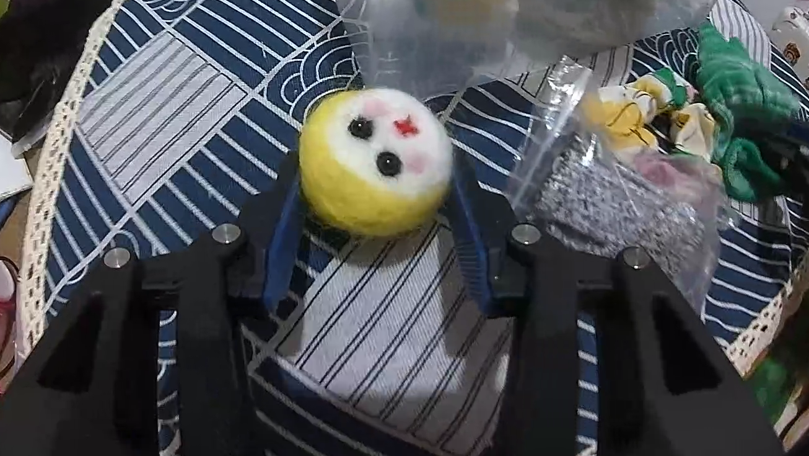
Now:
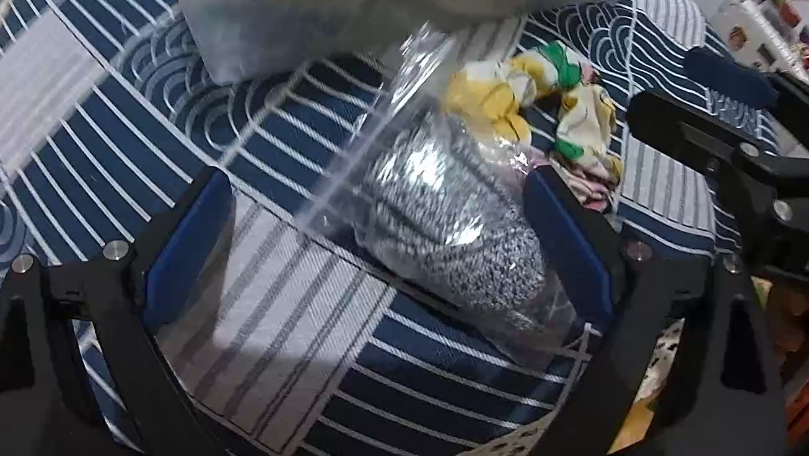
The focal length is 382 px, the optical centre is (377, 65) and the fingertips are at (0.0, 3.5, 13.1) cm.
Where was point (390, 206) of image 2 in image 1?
[561, 224]
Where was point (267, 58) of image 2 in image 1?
[423, 84]
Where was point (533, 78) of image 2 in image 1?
[653, 98]
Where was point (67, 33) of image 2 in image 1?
[192, 56]
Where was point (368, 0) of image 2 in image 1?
[512, 32]
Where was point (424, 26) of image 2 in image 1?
[564, 58]
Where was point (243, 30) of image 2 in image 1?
[411, 58]
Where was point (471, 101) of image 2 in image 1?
[606, 118]
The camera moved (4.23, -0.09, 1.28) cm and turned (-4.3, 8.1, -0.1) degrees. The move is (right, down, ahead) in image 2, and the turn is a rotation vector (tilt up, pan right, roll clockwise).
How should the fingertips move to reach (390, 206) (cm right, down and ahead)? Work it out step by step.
In image 1: (561, 224)
Lens distortion: too large to triangulate
Depth by eye ≈ 10.0 cm
Right of the camera ≈ 0.4 cm
Down from the camera ≈ 3.9 cm
Offset = (right, down, depth) − fingertips = (0.4, 3.9, 10.0) − (0.0, 3.5, 13.1) = (0.4, 0.4, -3.1) cm
Would the fingertips close on that exact spot? maybe
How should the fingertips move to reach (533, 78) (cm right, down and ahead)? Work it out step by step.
In image 1: (653, 98)
Lens distortion: too large to triangulate
Depth by eye ≈ 14.8 cm
Right of the camera ≈ 6.4 cm
Down from the camera ≈ 0.5 cm
Offset = (right, down, depth) − fingertips = (6.4, 0.5, 14.8) − (0.0, 3.5, 13.1) = (6.4, -3.0, 1.7) cm
Would the fingertips close on that exact spot? no
